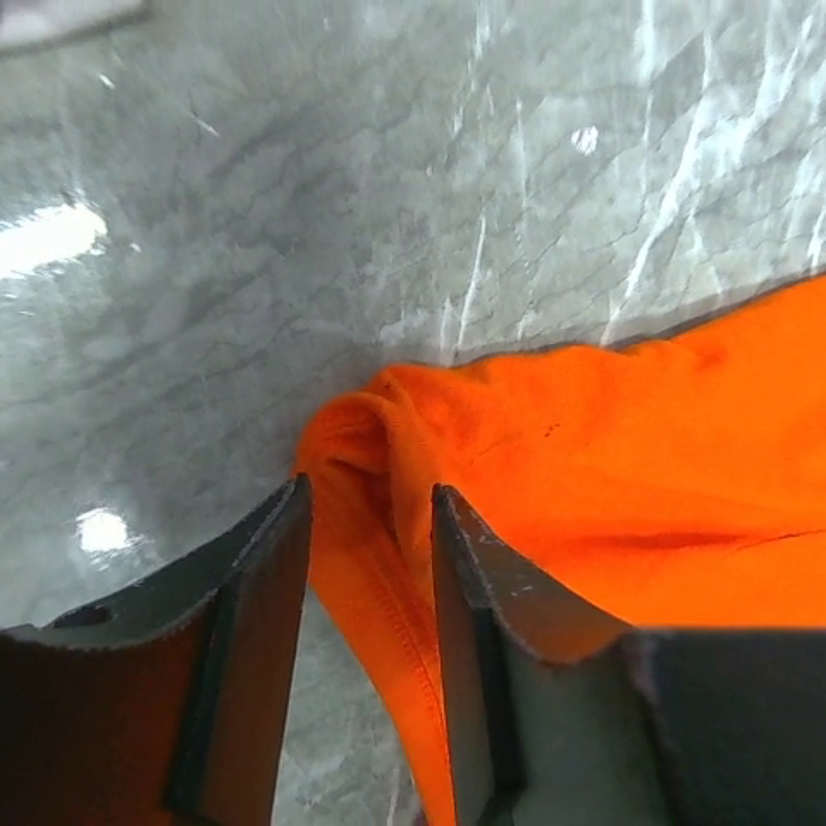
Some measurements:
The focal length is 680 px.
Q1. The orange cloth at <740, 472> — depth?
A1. Along the camera's viewing axis, the orange cloth at <740, 472> is 20 cm out.

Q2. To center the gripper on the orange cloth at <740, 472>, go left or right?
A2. To center on the orange cloth at <740, 472>, the arm must translate right.

